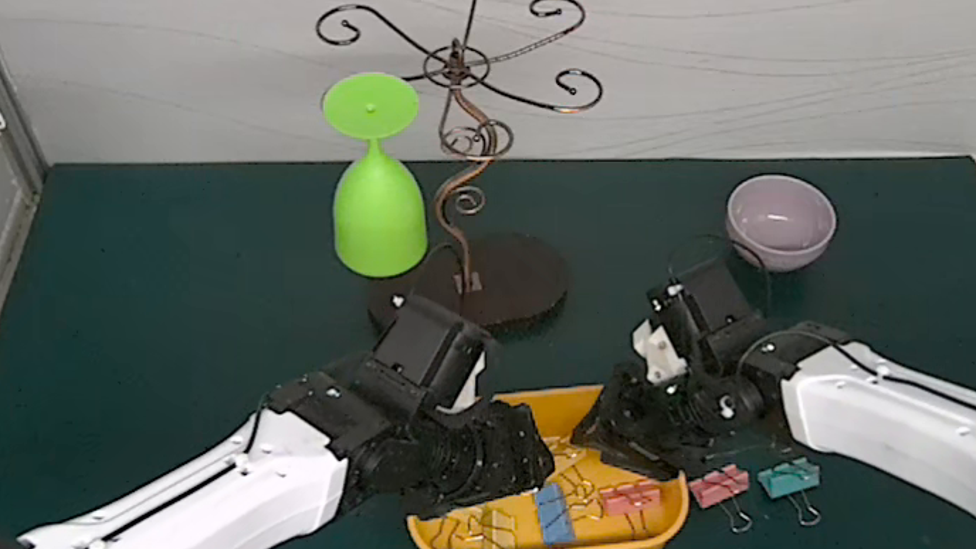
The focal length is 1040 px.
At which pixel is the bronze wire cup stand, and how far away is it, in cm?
(473, 131), 94.8 cm
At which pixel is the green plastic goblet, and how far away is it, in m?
(380, 223), 0.885 m
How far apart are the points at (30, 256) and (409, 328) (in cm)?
67.3
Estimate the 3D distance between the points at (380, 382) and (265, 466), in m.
0.13
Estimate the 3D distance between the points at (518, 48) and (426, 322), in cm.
30.7
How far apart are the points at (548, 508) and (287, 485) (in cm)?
42.6
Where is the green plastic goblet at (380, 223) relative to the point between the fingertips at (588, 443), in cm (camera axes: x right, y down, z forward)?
-18.1, -19.5, -4.6
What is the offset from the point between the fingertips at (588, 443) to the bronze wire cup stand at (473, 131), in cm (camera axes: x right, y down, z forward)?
-10.3, -28.2, 1.6
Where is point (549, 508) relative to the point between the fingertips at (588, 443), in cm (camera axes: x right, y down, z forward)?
-3.4, 6.2, 1.3
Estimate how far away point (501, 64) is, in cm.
88.0
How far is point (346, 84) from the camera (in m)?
0.83
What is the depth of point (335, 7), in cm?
90.4
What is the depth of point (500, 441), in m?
0.76
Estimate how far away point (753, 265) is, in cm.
112.5
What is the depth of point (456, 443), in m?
0.74
